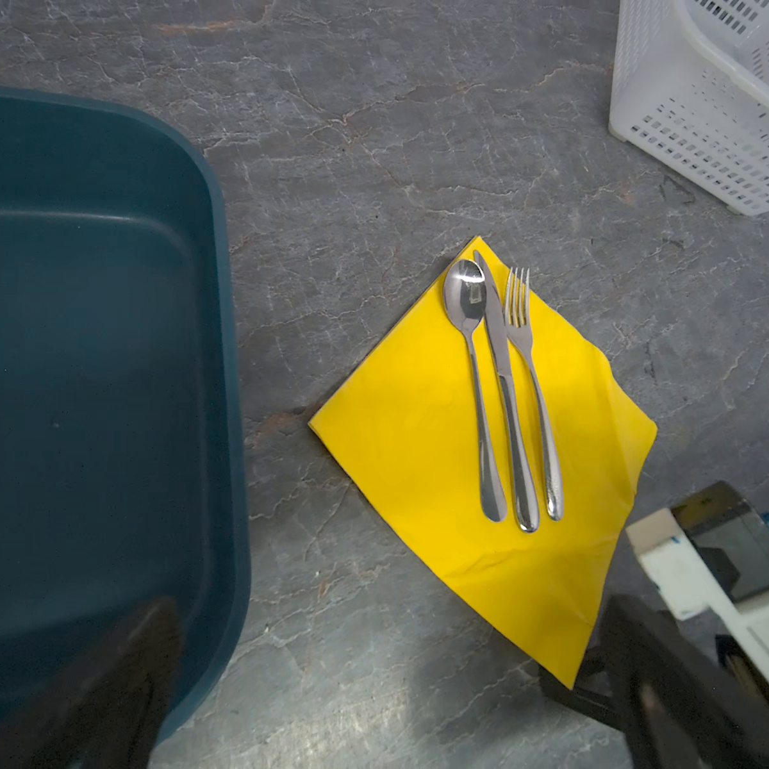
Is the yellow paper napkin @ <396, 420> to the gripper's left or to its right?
right

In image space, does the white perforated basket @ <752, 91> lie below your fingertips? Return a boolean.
false

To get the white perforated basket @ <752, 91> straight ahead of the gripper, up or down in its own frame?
up

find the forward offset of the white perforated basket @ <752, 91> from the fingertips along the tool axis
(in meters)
0.317 m

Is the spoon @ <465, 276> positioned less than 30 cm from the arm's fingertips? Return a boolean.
true

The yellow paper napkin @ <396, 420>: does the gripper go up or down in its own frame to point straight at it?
down

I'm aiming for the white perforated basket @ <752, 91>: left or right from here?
right

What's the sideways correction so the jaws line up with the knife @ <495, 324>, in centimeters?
8.7 cm to the right

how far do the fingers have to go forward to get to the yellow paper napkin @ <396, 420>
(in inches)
6.5 in

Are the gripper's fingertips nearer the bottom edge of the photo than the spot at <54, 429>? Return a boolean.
true

